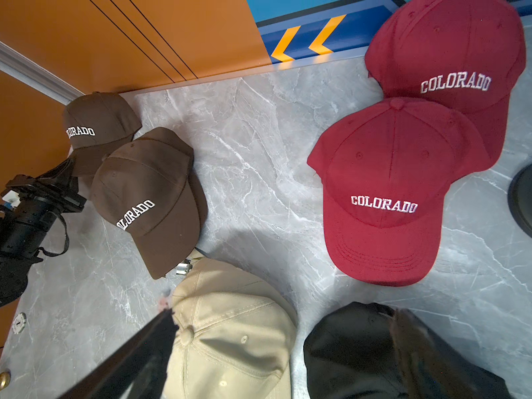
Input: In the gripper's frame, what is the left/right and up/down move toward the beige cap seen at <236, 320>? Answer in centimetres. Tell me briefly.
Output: Shift 5.6 cm to the left and 14.9 cm down.
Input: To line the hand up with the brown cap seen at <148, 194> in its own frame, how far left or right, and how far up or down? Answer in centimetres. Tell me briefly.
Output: You'd move 23.7 cm to the left and 8.4 cm down.
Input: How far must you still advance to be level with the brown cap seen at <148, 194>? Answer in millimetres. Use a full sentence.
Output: Along the tool axis, the brown cap seen at <148, 194> sits beyond the tool tip by 281 mm.
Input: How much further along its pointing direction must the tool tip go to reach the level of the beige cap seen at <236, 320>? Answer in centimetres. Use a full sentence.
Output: Along where the gripper points, the separation between its tips and the beige cap seen at <236, 320> is 10.8 cm.
